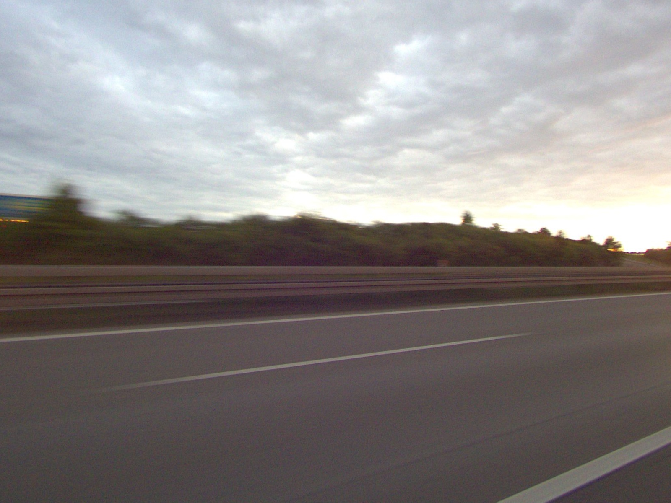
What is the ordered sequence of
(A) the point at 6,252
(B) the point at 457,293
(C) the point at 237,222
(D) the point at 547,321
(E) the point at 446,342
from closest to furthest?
(E) the point at 446,342 < (D) the point at 547,321 < (B) the point at 457,293 < (A) the point at 6,252 < (C) the point at 237,222

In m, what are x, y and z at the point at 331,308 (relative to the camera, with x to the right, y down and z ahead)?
(-0.13, 1.54, 11.57)

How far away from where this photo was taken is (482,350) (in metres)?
6.89

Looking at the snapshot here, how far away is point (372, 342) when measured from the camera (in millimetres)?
7333

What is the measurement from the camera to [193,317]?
31.0 ft

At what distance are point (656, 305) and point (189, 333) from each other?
15.1 meters

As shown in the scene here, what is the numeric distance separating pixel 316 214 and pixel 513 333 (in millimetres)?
39272

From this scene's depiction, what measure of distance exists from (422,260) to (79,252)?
120 ft

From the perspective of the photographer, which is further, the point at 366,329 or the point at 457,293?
the point at 457,293

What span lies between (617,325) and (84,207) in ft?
109

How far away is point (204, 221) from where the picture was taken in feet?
137

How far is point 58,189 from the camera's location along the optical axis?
1195 inches

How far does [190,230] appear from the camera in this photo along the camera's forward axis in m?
41.0

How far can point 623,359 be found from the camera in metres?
6.44

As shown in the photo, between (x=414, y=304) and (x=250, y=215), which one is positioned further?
(x=250, y=215)

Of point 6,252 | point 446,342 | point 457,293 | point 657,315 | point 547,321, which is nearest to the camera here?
point 446,342

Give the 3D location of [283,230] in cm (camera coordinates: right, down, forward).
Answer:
(-573, -222, 4508)

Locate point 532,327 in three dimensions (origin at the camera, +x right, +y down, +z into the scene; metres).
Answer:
(4.42, 1.63, 9.39)

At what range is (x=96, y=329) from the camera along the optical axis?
26.0 feet

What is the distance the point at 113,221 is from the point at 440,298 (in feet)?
109

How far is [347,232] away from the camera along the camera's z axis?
156 feet

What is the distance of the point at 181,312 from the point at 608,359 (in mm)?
8620

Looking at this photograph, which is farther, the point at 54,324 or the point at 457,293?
the point at 457,293
